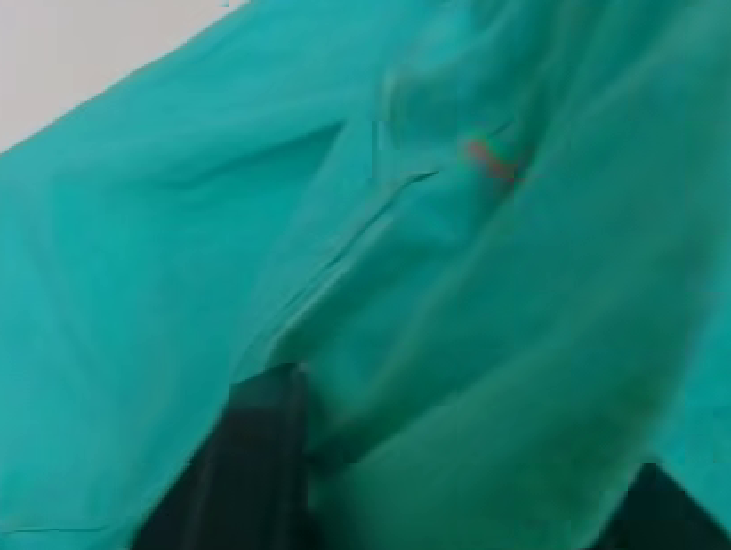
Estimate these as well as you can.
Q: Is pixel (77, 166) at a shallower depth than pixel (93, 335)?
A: nope
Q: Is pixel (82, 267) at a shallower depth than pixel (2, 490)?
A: nope
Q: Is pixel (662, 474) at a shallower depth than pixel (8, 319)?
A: yep
